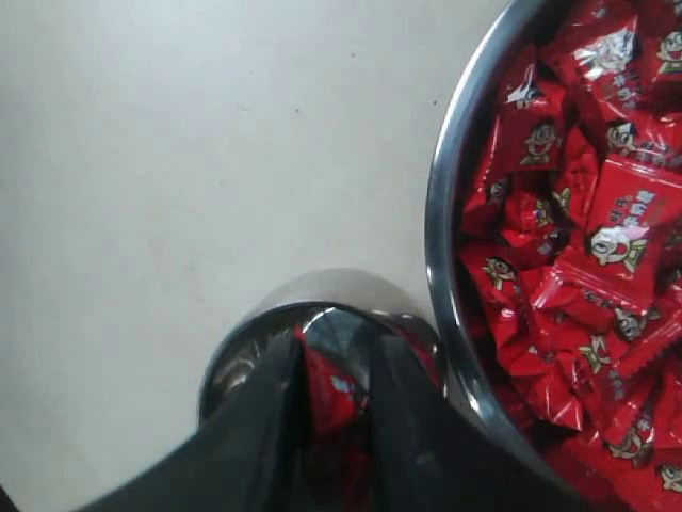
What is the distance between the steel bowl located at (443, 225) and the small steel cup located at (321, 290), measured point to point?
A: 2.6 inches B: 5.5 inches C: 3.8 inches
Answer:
A
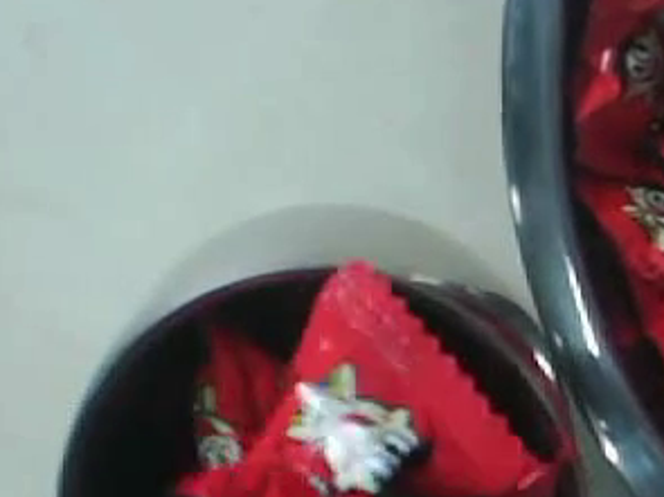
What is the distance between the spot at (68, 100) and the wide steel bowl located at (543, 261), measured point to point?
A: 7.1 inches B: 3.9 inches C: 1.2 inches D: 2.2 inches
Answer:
B
